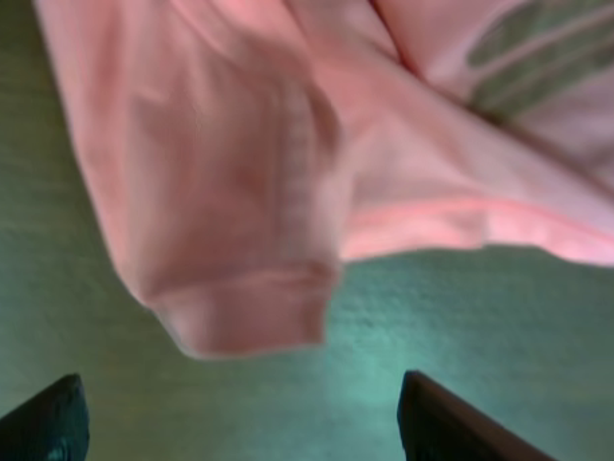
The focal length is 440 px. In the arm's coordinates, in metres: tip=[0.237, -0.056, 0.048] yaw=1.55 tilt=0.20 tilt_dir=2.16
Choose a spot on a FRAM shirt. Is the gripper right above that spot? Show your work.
FRAM shirt: at (313, 134)
Going straight down, the gripper lands at: (215, 279)
Offset right in the picture ~ 0.030 m
Offset up in the picture ~ 0.051 m
Picture right, in the arm's axes = (cos(yaw), sin(yaw)) = (cos(1.55), sin(1.55)) = (0.021, 1.000)
Picture up, in the arm's axes = (-sin(yaw), cos(yaw)) = (-1.000, 0.021)
Move = offset right * picture right + offset up * picture up = 0.030 * (0.021, 1.000) + 0.051 * (-1.000, 0.021) = (-0.050, 0.031) m
New position = tip + move = (0.237, -0.056) + (-0.050, 0.031) = (0.187, -0.025) m
Length of the move = sqrt((-0.050)**2 + 0.031**2) = 0.059 m
Lined up (within 0.02 m)? 0.059 >= 0.02, so no
